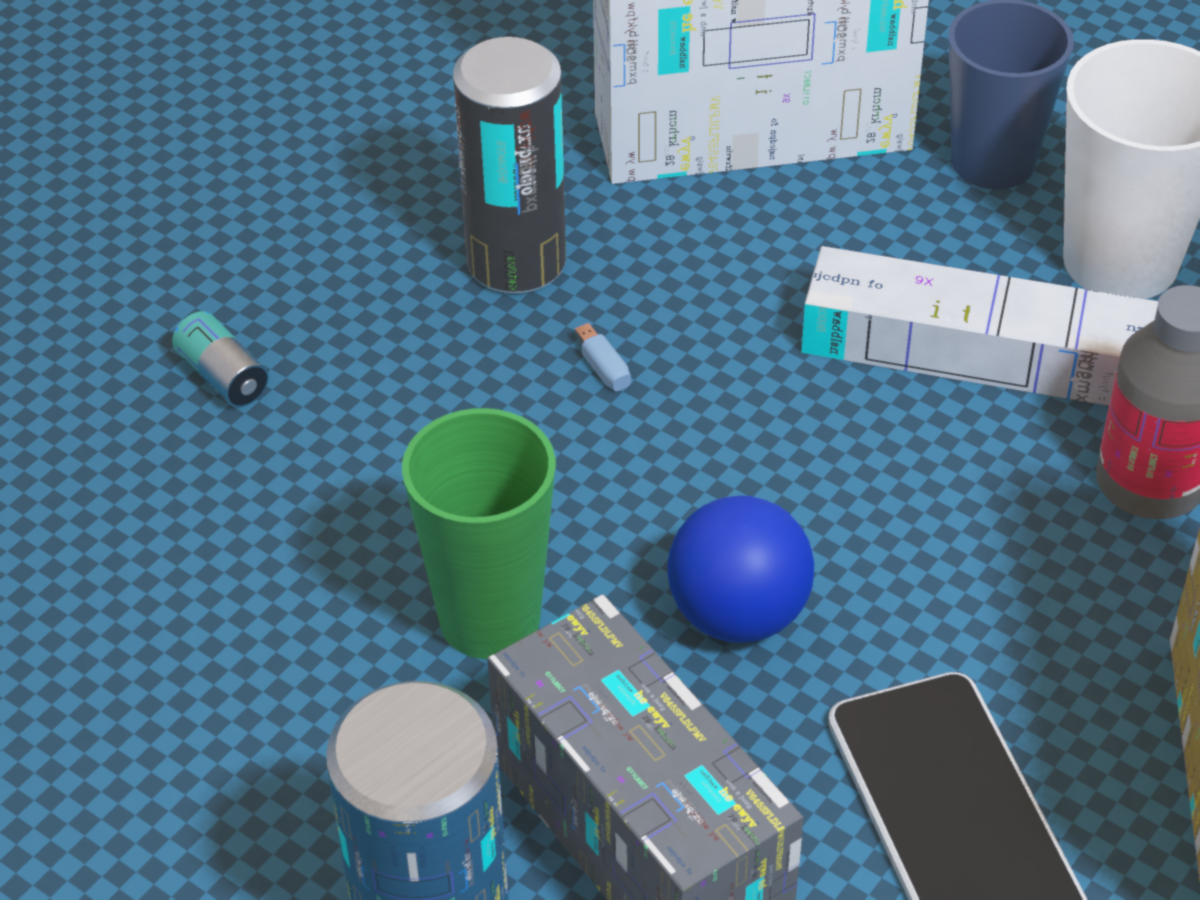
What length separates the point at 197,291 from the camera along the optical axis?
127.7cm

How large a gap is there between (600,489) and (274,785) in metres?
0.225

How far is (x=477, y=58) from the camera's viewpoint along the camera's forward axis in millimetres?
1194

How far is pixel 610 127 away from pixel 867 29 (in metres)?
0.147

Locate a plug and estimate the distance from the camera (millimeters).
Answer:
[603,358], 1223 millimeters

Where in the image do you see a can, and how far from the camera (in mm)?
[418,796], 914 mm

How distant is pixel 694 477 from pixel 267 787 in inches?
10.42

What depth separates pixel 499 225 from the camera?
1.233 meters

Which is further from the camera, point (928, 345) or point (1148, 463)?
point (928, 345)

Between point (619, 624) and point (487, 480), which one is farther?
point (487, 480)

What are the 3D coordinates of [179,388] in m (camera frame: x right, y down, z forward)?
(-0.214, -0.031, 1.230)

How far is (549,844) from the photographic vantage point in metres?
1.043

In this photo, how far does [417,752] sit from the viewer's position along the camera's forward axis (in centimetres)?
92.8

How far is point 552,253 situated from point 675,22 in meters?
0.136

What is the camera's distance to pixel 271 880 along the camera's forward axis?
1.032 metres

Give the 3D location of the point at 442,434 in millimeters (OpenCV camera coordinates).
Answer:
(-70, -7, 1068)

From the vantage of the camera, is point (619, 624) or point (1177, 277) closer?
point (619, 624)

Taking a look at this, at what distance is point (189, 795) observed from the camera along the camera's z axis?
106.2 cm

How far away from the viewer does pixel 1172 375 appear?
3.611ft
